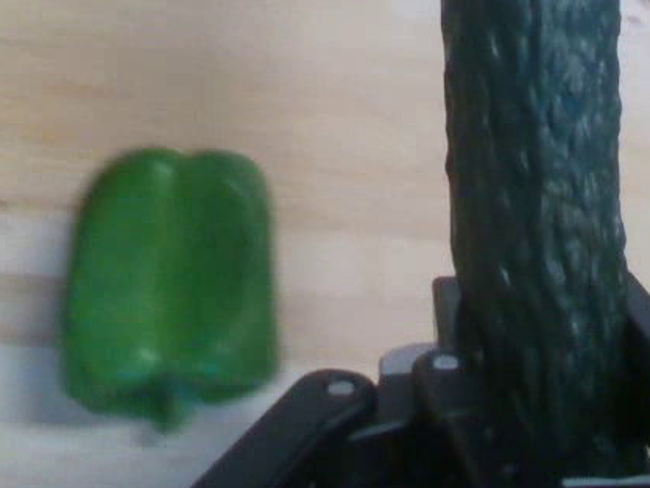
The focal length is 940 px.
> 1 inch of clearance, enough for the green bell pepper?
No.
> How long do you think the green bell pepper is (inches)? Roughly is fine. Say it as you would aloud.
Three inches.
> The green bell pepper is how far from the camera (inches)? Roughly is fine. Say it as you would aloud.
Eleven inches.
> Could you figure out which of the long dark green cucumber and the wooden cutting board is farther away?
The wooden cutting board.
